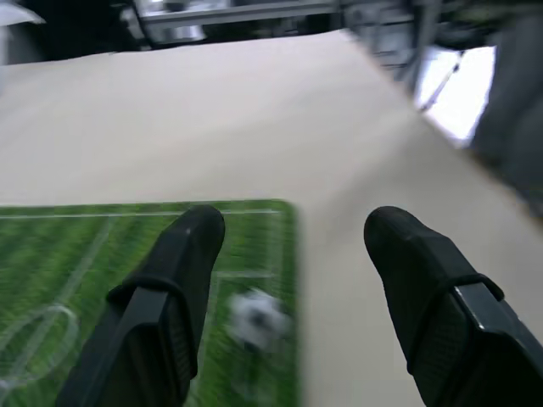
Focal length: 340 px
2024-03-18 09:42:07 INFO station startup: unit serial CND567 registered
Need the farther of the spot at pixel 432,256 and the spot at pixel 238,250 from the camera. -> Of the pair the spot at pixel 432,256 and the spot at pixel 238,250, the one farther out is the spot at pixel 238,250.
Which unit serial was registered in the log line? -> The unit serial registered was CND567.
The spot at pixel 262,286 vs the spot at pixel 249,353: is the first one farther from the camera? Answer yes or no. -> Yes.
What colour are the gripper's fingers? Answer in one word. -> Black
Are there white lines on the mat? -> Yes, there are.
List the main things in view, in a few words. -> Gripper fingers, table, soccer-field mat, small ball
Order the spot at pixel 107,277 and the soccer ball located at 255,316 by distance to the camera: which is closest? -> Measured from the camera, the closer of the spot at pixel 107,277 and the soccer ball located at 255,316 is the soccer ball located at 255,316.
